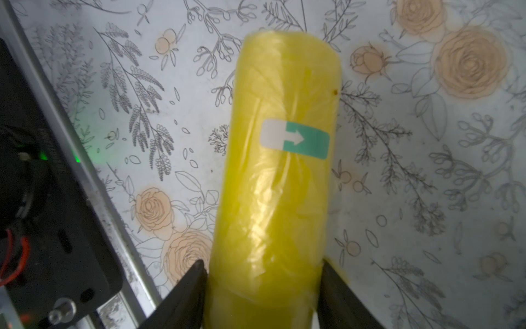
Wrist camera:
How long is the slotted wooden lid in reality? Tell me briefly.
I can't tell, because I don't see any slotted wooden lid.
